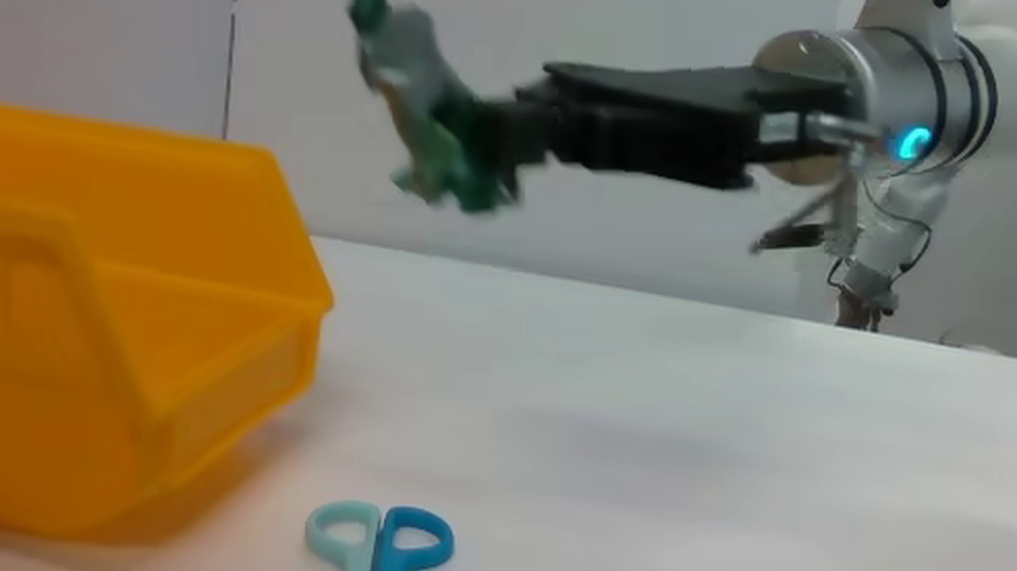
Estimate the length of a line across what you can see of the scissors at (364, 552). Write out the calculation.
True size ≈ 4.9 cm
Edge pixels: (312, 552), (453, 552)
Apparent size = 453 - 312 = 141 px
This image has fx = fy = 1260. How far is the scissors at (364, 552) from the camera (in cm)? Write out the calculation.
Depth = focal length · true size / apparent size = 1260 · 4.9 / 141 = 43.8 cm
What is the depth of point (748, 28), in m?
0.805
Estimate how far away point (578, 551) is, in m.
0.471
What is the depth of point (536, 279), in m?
0.815
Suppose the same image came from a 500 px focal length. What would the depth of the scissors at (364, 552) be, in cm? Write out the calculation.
Depth = focal length · true size / apparent size = 500 · 4.9 / 141 = 17.4 cm
